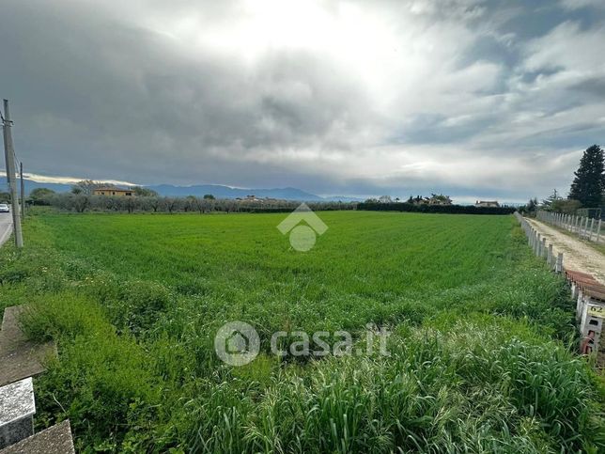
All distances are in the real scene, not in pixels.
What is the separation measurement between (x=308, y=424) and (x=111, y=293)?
15.7 ft

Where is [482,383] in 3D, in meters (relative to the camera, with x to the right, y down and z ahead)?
(1.76, 1.54, 2.85)

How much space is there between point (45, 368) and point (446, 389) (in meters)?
3.71

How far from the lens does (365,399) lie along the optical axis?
232cm

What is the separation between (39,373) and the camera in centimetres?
272

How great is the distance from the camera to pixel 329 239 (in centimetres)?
1731

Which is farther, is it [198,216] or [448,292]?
[198,216]

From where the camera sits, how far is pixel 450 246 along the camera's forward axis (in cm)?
1526

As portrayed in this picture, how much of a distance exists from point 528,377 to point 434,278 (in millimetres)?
6327

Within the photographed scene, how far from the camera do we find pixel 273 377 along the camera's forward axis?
3.31 meters

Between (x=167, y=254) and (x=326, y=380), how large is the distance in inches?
408

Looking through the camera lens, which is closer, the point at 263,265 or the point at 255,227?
the point at 263,265

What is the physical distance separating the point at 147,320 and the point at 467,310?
5.81 meters

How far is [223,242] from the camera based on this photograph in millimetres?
15445

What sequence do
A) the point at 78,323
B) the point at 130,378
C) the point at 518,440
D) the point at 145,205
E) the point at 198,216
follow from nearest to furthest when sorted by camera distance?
the point at 518,440 < the point at 130,378 < the point at 78,323 < the point at 198,216 < the point at 145,205

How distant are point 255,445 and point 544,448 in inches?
81.2

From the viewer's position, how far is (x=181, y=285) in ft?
23.6

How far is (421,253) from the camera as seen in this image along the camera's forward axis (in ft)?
42.5

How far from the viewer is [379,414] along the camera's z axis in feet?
7.56

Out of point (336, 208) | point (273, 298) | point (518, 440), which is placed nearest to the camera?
point (518, 440)

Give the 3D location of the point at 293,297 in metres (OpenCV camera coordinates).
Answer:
(-0.20, 1.59, 6.58)

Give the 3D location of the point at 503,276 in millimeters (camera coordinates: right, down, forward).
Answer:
(5914, 1468, 8578)

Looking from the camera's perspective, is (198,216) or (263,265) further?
(198,216)
